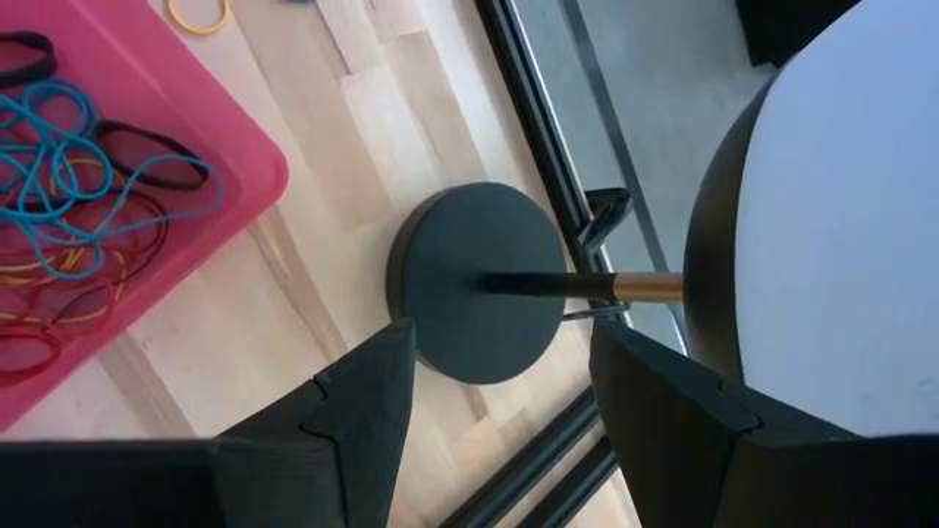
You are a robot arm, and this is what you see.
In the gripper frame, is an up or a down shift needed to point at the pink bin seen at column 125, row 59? Go up.
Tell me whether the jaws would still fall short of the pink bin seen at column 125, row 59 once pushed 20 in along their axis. no
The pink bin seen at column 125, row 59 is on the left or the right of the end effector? Left, judging by the image.
